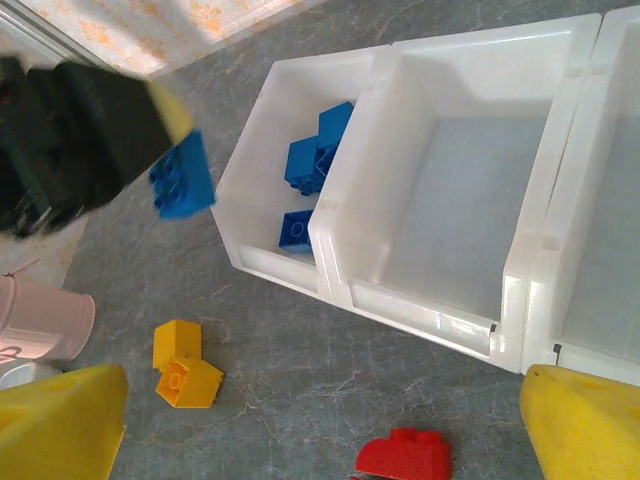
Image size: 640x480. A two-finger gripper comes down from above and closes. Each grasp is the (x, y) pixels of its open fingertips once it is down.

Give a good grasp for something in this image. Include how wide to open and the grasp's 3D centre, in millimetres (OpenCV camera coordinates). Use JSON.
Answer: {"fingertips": [[192, 434], [207, 337]], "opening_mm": 81, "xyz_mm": [-110, 131, 347]}

